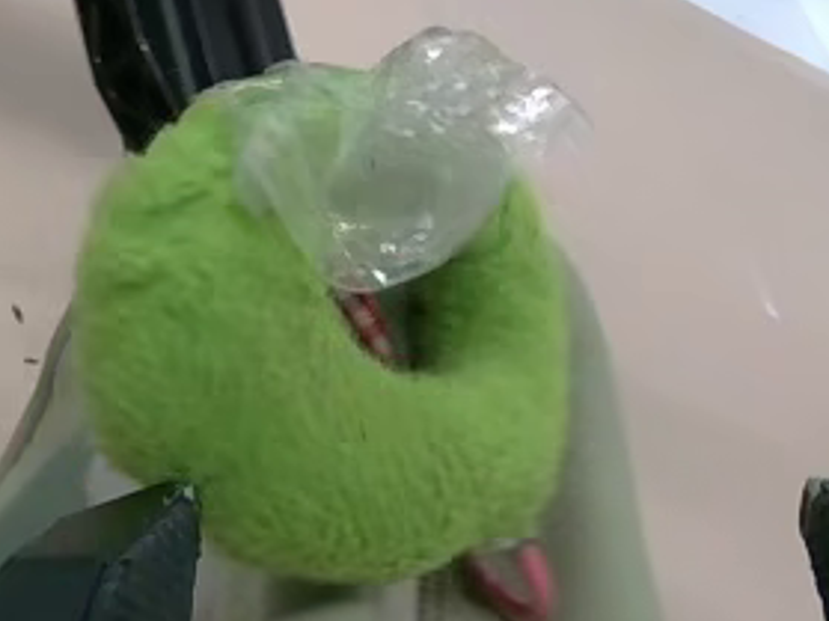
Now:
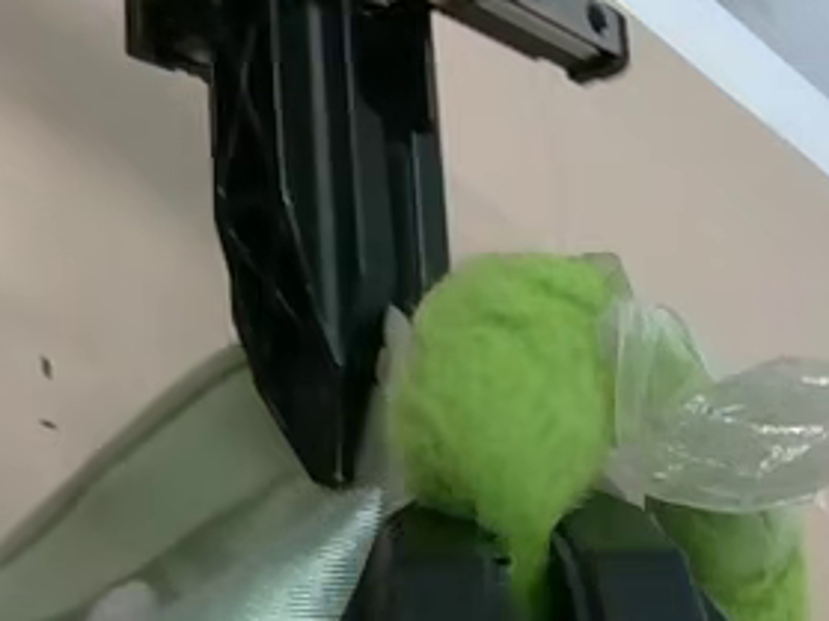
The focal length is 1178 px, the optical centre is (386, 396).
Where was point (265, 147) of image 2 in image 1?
[134, 9]
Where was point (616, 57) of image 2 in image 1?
out of view
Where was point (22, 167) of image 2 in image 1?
out of view
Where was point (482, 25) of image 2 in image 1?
out of view
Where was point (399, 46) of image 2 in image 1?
out of view
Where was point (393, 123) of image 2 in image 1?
out of view
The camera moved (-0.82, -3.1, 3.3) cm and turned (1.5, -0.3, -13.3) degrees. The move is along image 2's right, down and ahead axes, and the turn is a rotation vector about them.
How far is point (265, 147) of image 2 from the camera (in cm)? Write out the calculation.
Same point in image 1: (134, 9)
Lens distortion: small
Without the rotation = (134, 9) rotated by (-1.5, 0.3, 13.3) degrees = (234, -3)
Shift in y = -3 − 147 = -150 px
Pixels from centre = -3 − 396 = -399 px
Depth = (focal length × move down − pixels from centre × move ahead) / shift = (1178 × (-3.1) − (-399) × 3.3) / (-150) = (-3651.8 − (-1316.7)) / (-150) = -2335.1 / (-150) = 15.6 cm
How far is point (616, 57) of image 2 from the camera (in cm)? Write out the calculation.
Same point in image 1: out of view, so can't triangulate
Depth ≈ 21.4 cm
